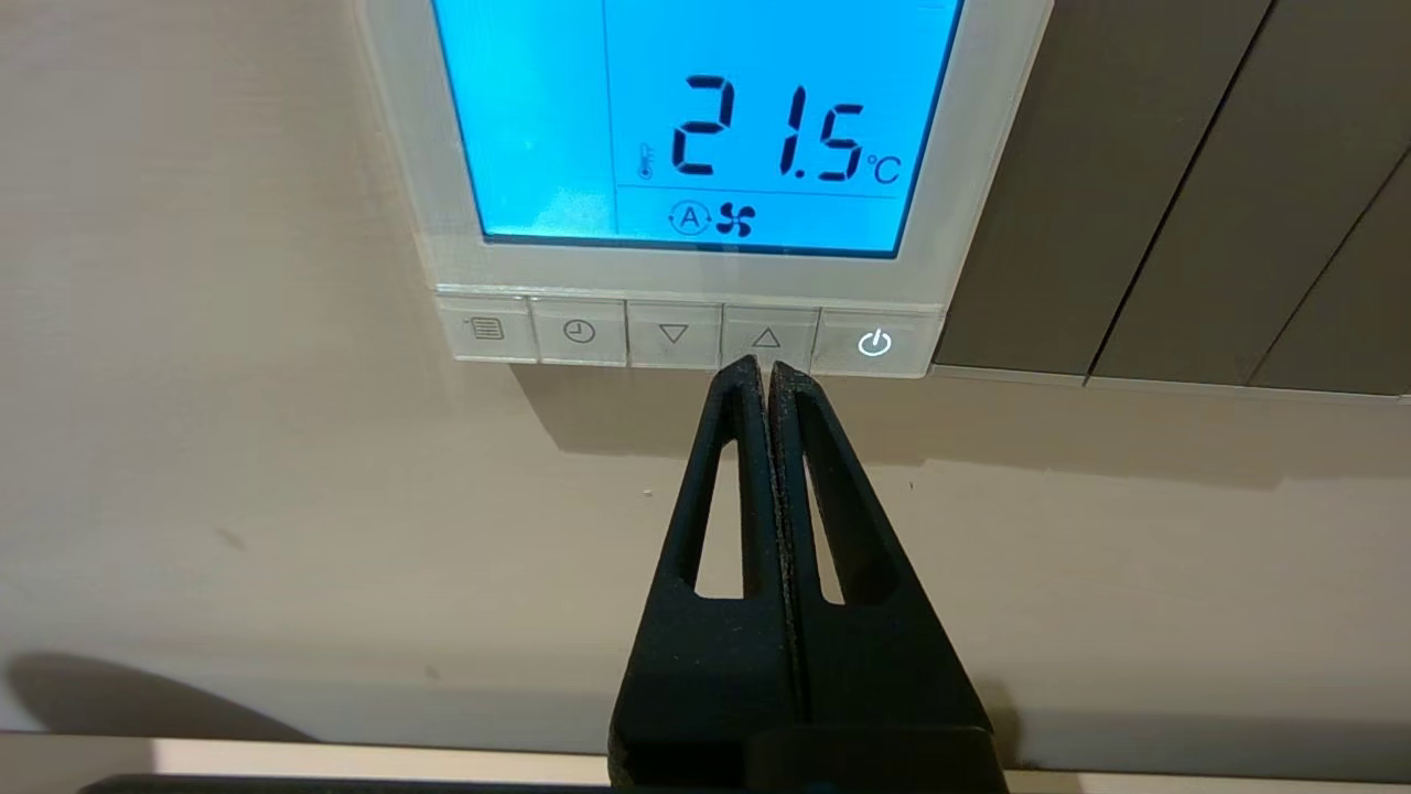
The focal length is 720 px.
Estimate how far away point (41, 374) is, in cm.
16.1
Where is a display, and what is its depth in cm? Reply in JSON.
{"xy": [708, 125], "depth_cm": 9.9}
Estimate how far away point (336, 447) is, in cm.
17.7
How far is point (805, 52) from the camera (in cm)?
9.2
